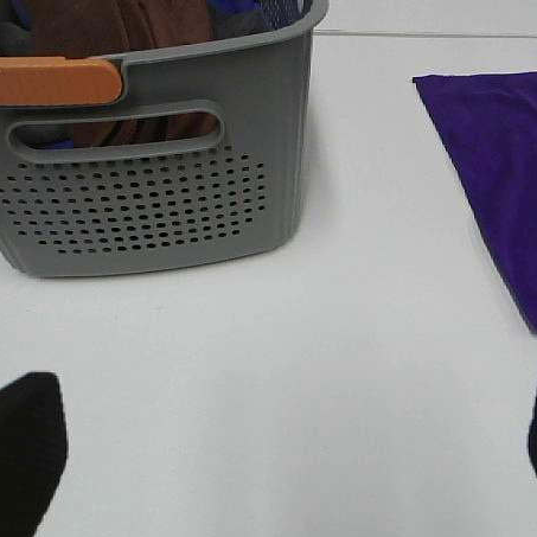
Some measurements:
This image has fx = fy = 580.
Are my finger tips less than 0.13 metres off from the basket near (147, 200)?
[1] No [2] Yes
[1] No
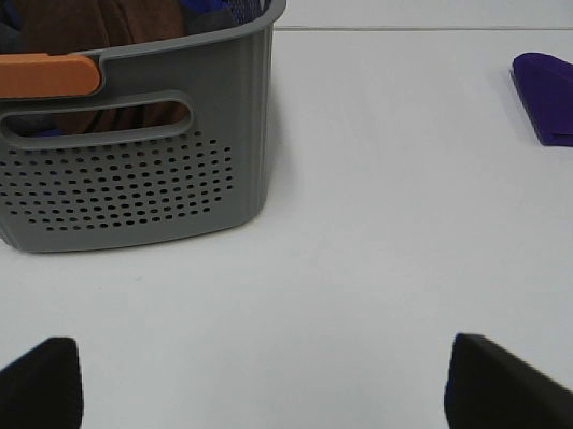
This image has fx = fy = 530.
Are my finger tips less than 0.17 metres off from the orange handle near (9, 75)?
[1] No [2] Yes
[1] No
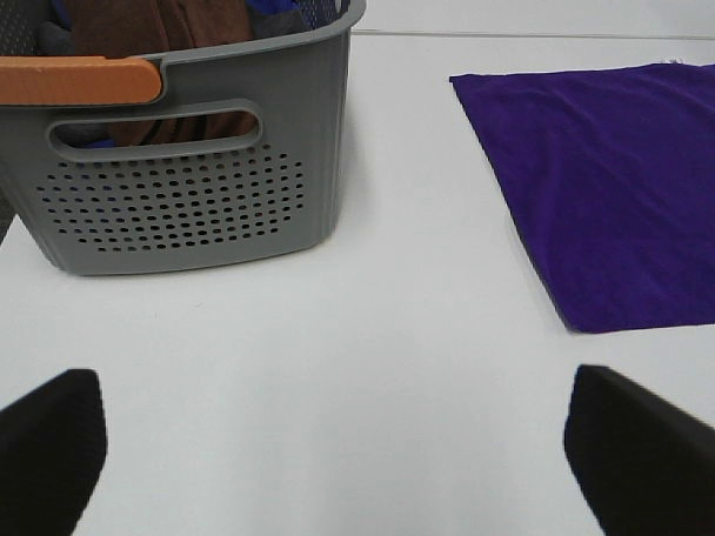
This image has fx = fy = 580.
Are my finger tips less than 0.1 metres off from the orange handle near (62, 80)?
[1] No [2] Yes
[1] No
